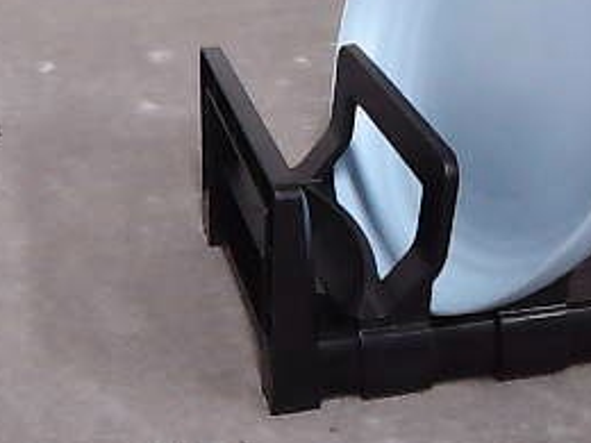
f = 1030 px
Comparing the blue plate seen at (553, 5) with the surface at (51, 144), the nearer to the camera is the blue plate seen at (553, 5).
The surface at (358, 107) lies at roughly 16 inches from the camera.
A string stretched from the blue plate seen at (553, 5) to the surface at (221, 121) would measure 5 inches.
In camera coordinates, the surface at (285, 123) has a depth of 20 inches.
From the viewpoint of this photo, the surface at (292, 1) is 26 inches away.
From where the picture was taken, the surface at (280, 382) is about 12 inches away.
